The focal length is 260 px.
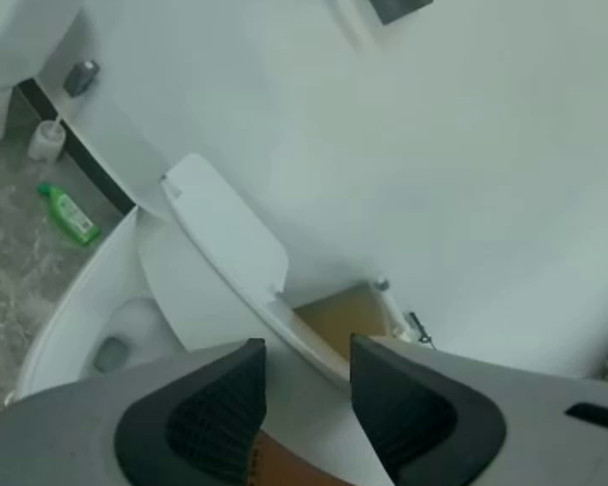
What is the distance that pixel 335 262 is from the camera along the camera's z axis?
0.92m

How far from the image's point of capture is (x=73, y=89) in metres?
0.47

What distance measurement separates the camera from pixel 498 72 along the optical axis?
1.559ft

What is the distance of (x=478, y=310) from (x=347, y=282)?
0.68m

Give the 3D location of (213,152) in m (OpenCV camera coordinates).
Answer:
(-0.257, -0.253, 0.671)

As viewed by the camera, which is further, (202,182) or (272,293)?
(272,293)

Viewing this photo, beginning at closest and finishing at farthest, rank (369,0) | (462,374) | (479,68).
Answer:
(462,374)
(369,0)
(479,68)

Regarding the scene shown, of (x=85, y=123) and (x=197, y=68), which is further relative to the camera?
(x=85, y=123)

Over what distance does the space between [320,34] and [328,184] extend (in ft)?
1.28

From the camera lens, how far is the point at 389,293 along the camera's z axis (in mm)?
873

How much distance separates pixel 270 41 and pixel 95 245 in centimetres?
79.9

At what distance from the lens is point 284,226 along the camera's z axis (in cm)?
82.4

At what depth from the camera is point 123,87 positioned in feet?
1.80

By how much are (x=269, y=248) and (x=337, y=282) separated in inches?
15.41

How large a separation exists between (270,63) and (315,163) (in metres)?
0.28

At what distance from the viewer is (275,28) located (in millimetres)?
466

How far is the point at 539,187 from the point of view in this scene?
26.23 inches

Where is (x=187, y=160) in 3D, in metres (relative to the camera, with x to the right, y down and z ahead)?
(-0.259, -0.179, 0.522)

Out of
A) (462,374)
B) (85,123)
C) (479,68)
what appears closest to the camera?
(462,374)

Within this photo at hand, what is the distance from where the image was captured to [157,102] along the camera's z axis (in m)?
0.58

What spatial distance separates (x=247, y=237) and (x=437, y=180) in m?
0.56

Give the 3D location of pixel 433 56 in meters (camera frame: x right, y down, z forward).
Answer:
(0.313, -0.435, 0.479)

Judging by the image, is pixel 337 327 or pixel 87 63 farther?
pixel 337 327
